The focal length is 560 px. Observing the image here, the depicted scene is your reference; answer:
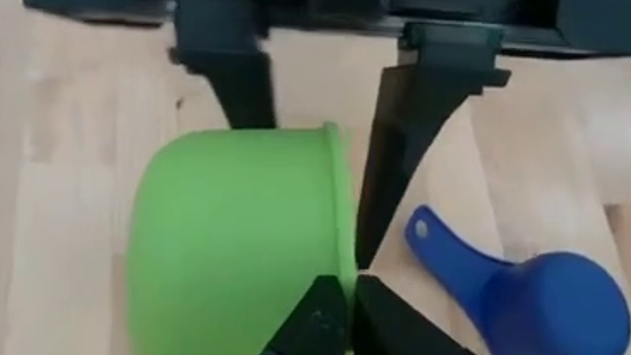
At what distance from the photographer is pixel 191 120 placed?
1.053ft

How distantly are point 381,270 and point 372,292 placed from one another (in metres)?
0.226

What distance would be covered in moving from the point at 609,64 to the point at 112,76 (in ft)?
1.296

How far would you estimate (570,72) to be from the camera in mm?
454

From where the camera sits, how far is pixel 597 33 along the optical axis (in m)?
0.157

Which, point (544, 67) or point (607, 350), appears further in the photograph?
point (544, 67)

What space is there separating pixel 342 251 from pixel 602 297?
248mm

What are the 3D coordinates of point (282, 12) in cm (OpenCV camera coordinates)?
(-1.0, -4.9, 17.0)

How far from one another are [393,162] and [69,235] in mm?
175

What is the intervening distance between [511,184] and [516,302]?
0.101 meters

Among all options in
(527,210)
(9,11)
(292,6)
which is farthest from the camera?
(527,210)

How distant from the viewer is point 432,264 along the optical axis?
321 mm

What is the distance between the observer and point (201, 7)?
0.159m

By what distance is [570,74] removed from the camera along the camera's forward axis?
45.2 centimetres

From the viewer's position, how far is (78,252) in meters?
0.266

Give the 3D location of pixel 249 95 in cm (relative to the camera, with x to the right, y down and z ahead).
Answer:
(-2.0, -2.5, 16.8)

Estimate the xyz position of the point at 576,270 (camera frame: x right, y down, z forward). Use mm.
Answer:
(142, 51, 304)

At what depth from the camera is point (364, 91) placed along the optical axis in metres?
0.373

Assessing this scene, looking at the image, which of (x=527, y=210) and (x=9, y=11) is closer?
(x=9, y=11)

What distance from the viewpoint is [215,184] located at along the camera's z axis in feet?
0.394

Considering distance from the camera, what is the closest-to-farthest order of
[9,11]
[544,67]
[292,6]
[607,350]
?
[292,6]
[607,350]
[9,11]
[544,67]

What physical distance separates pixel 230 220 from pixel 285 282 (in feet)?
0.057

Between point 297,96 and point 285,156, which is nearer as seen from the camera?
point 285,156
